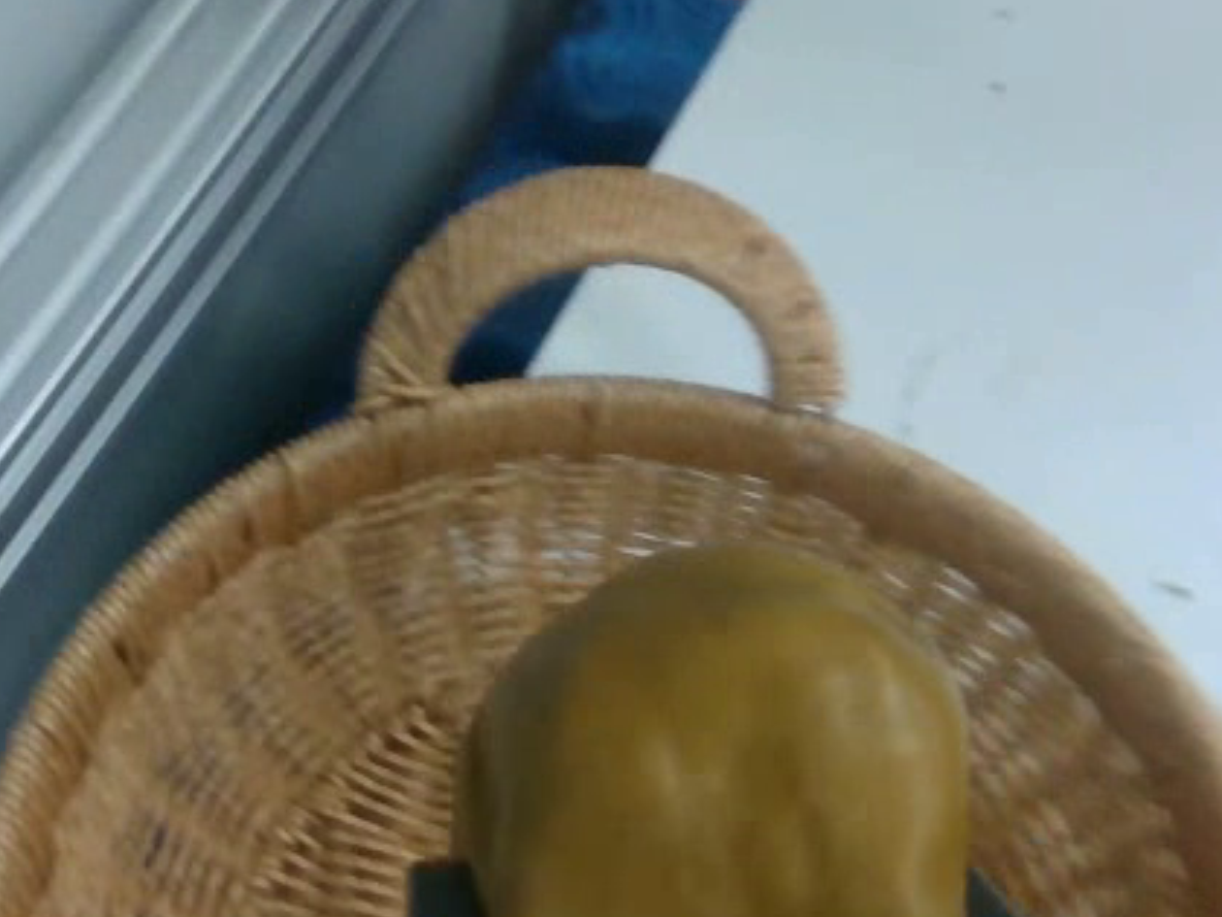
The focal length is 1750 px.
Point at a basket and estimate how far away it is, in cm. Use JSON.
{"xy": [202, 784], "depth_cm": 40.6}
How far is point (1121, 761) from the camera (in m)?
0.377
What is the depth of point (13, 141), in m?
0.586
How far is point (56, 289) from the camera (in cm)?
57.1
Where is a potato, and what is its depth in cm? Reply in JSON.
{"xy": [728, 868], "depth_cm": 15.2}
